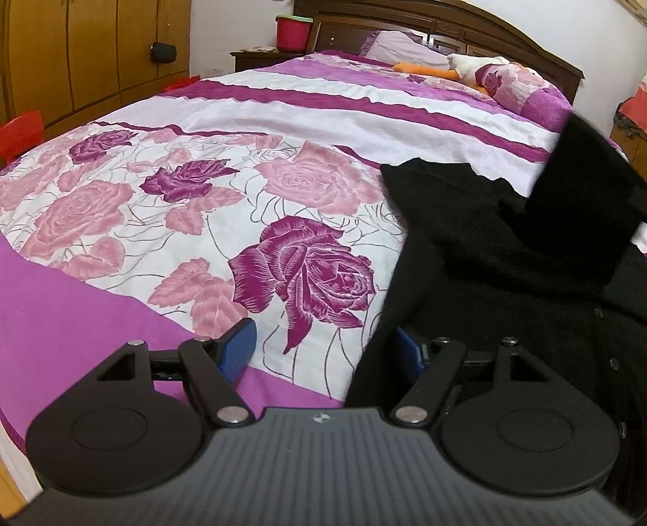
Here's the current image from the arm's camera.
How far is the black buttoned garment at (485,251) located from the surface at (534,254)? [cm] 4.9 cm
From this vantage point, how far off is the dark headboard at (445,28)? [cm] 145.9 cm
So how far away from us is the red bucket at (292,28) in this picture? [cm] 155.2 cm
